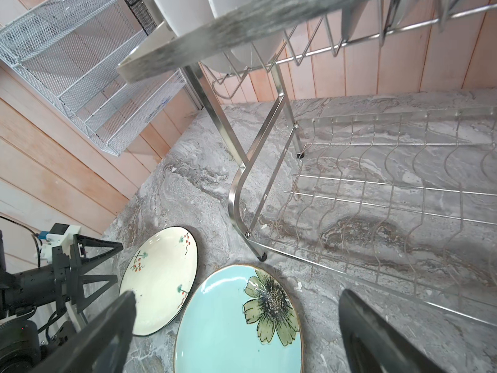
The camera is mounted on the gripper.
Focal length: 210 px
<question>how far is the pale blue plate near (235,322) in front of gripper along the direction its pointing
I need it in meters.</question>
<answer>0.138</answer>
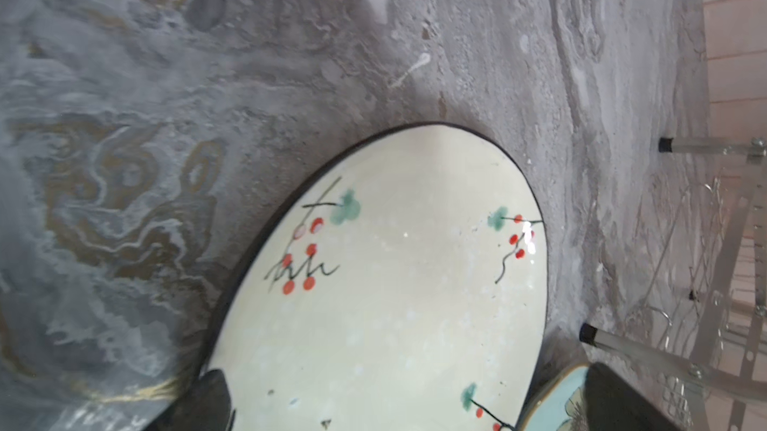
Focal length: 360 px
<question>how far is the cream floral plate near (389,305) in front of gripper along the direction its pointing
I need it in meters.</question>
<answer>0.061</answer>
